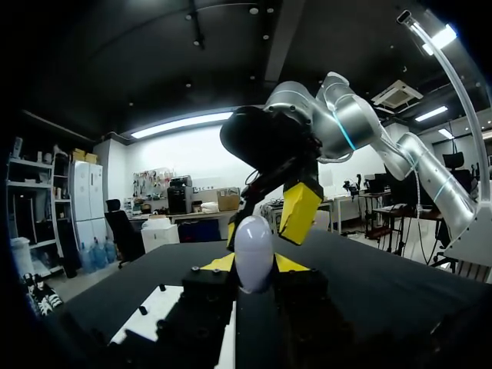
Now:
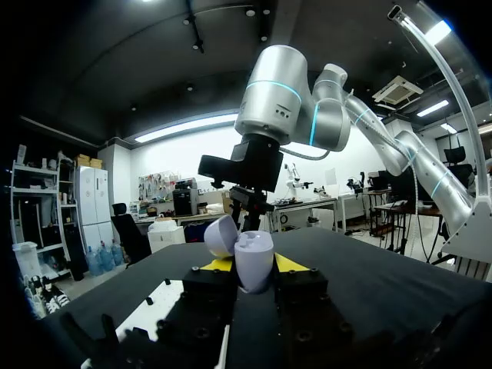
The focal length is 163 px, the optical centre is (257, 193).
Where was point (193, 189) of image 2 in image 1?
[188, 187]
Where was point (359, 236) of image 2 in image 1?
[355, 238]
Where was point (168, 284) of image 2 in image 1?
[163, 290]
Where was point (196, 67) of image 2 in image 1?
[196, 63]
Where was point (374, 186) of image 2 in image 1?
[370, 188]
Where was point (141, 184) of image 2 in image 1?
[135, 181]
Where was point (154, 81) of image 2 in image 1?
[153, 76]
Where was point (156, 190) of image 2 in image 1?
[151, 187]
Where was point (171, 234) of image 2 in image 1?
[164, 232]
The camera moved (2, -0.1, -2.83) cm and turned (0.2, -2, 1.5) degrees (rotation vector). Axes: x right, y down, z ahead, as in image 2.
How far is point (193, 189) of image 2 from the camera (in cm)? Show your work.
Match in image 1: (188, 187)
Lens distortion: small
With the camera's turn undone = (188, 187) rotated by (-0.2, 2, -1.5) degrees = (194, 189)
Parallax in x = 194 − 193 = 1 px, too small to triangulate
Depth by eye ≈ 269.9 cm
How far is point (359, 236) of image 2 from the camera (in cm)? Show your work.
Match in image 1: (355, 238)
Lens distortion: too large to triangulate
Depth by eye ≈ 239.9 cm
